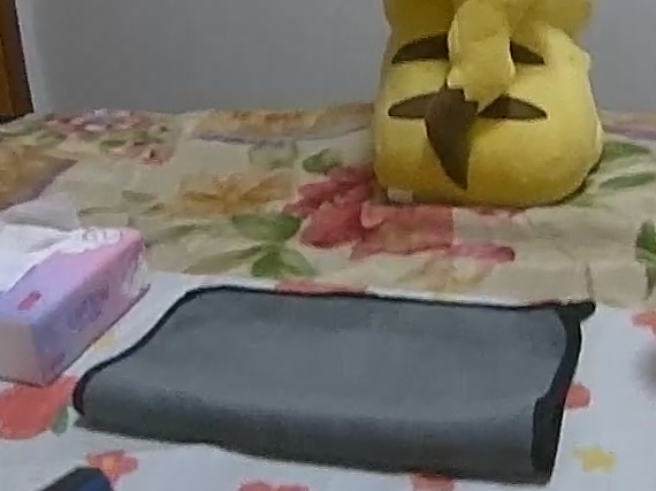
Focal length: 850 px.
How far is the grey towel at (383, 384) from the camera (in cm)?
53.5
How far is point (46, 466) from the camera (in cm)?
47.4
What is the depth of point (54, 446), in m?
0.492
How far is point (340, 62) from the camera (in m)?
1.891
